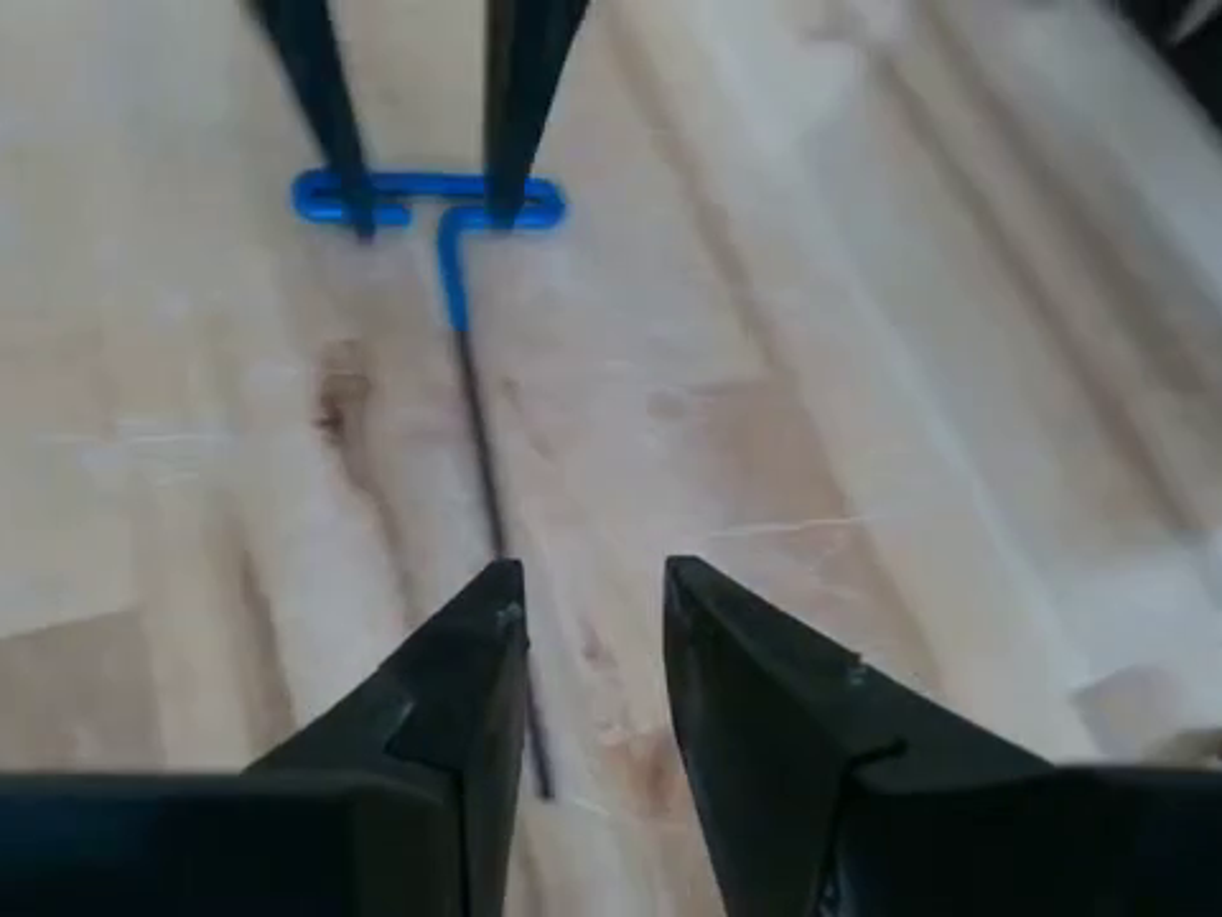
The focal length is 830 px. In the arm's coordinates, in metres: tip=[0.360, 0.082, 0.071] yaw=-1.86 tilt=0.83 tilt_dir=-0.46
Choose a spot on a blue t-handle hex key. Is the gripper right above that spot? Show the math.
Blue t-handle hex key: pixel (398, 187)
Where the gripper would land: (499, 699)
Error right in the image: about -0.031 m
Error up in the image: about 0.143 m
Image right, in the arm's axes = (cos(yaw), sin(yaw)) = (cos(-1.86), sin(-1.86)) = (-0.285, -0.958)
Image up, in the arm's axes = (-sin(yaw), cos(yaw)) = (0.958, -0.285)
Move = error right * image right + error up * image up = -0.031 * (-0.285, -0.958) + 0.143 * (0.958, -0.285) = (0.146, -0.011) m
Goal = tip + move = (0.360, 0.082) + (0.146, -0.011) = (0.506, 0.071) m
Distance to move = sqrt(0.146^2 + (-0.011)^2) = 0.146 m
Lined up (within 0.02 m)? 0.146 >= 0.02, so no
